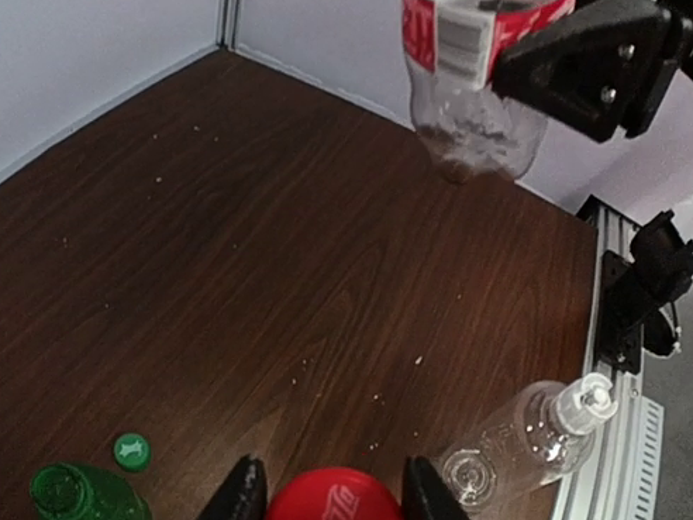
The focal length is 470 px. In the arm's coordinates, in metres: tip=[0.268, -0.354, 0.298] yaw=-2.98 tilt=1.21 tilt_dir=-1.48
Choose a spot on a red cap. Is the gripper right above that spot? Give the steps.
Red cap: pixel (334, 510)
Where the gripper would land: (334, 478)
Error right in the image ≈ -0.001 m
Error up in the image ≈ -0.008 m
Image right, in the arm's axes = (cos(yaw), sin(yaw)) = (cos(-2.98), sin(-2.98)) = (-0.987, -0.161)
Image up, in the arm's axes = (-sin(yaw), cos(yaw)) = (0.161, -0.987)
Move = error right × image right + error up × image up = -0.001 × (-0.987, -0.161) + (-0.008) × (0.161, -0.987) = (0.000, 0.008) m
New position = tip + move = (0.268, -0.354) + (0.000, 0.008) = (0.268, -0.346) m
Length of the move = √(0.000² + 0.008²) = 0.008 m
Lined up (within 0.02 m)? 0.008 < 0.02, so yes
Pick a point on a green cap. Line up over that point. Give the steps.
Green cap: pixel (130, 447)
Where the gripper would land: (334, 478)
Error right in the image ≈ -0.114 m
Error up in the image ≈ 0.080 m
Image right, in the arm's axes = (cos(yaw), sin(yaw)) = (cos(-2.98), sin(-2.98)) = (-0.987, -0.161)
Image up, in the arm's axes = (-sin(yaw), cos(yaw)) = (0.161, -0.987)
Move = error right × image right + error up × image up = -0.114 × (-0.987, -0.161) + 0.080 × (0.161, -0.987) = (0.125, -0.061) m
New position = tip + move = (0.268, -0.354) + (0.125, -0.061) = (0.393, -0.415) m
Length of the move = √(0.125² + (-0.061)²) = 0.139 m
Lined up before moving (within 0.02 m)? 0.139 ≥ 0.02, so no
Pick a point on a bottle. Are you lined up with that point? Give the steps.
Bottle: pixel (537, 437)
Where the gripper would land: (334, 478)
Error right in the image ≈ 0.154 m
Error up in the image ≈ 0.063 m
Image right, in the arm's axes = (cos(yaw), sin(yaw)) = (cos(-2.98), sin(-2.98)) = (-0.987, -0.161)
Image up, in the arm's axes = (-sin(yaw), cos(yaw)) = (0.161, -0.987)
Move = error right × image right + error up × image up = 0.154 × (-0.987, -0.161) + 0.063 × (0.161, -0.987) = (-0.142, -0.087) m
New position = tip + move = (0.268, -0.354) + (-0.142, -0.087) = (0.126, -0.441) m
Length of the move = √((-0.142)² + (-0.087)²) = 0.167 m
Lined up (within 0.02 m)? 0.167 ≥ 0.02, so no
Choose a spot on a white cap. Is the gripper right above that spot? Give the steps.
White cap: pixel (585, 405)
Where the gripper would land: (334, 478)
Error right in the image ≈ 0.169 m
Error up in the image ≈ 0.069 m
Image right, in the arm's axes = (cos(yaw), sin(yaw)) = (cos(-2.98), sin(-2.98)) = (-0.987, -0.161)
Image up, in the arm's axes = (-sin(yaw), cos(yaw)) = (0.161, -0.987)
Move = error right × image right + error up × image up = 0.169 × (-0.987, -0.161) + 0.069 × (0.161, -0.987) = (-0.156, -0.095) m
New position = tip + move = (0.268, -0.354) + (-0.156, -0.095) = (0.112, -0.449) m
Length of the move = √((-0.156)² + (-0.095)²) = 0.183 m
Lined up (within 0.02 m)? 0.183 ≥ 0.02, so no
